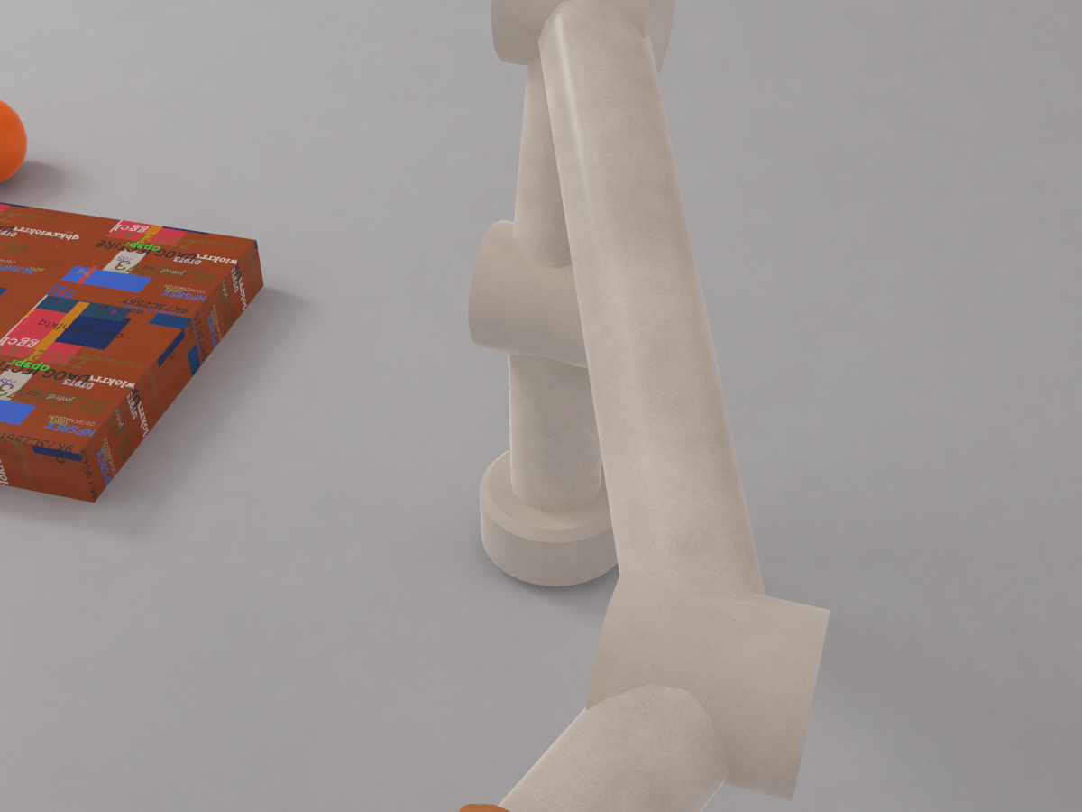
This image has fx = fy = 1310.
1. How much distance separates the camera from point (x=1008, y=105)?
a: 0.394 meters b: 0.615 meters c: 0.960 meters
c
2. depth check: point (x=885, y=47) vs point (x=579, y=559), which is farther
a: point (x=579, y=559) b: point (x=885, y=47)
b
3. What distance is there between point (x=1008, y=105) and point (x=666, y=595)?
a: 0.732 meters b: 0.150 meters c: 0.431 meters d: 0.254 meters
a
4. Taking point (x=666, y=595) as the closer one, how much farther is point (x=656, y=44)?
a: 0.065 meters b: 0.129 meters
b
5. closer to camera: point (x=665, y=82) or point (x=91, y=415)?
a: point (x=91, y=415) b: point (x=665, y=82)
a
